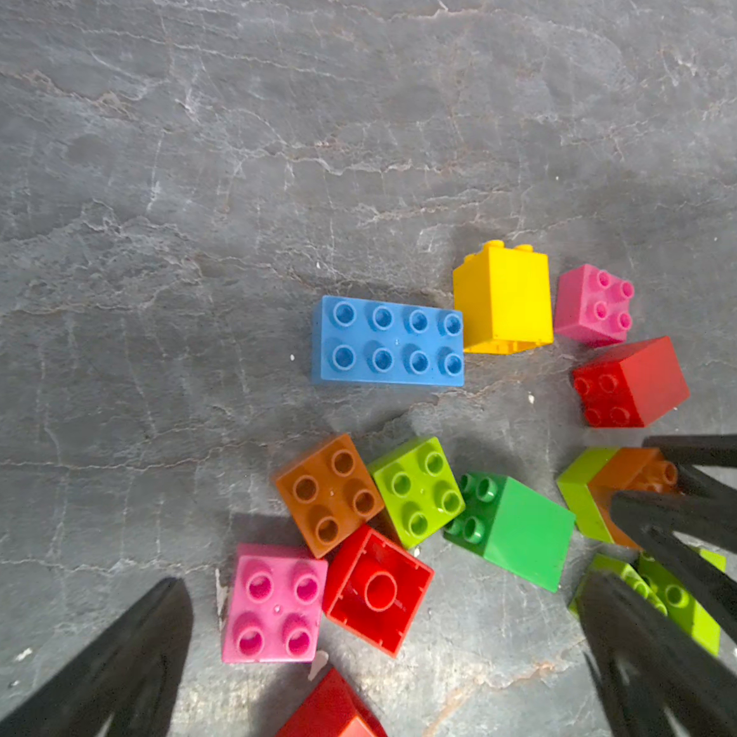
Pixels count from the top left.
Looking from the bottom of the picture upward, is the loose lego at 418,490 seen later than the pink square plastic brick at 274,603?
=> yes
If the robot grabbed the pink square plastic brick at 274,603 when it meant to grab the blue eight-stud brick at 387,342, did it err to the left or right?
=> left
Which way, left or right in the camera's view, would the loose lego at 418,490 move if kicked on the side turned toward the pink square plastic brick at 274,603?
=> right
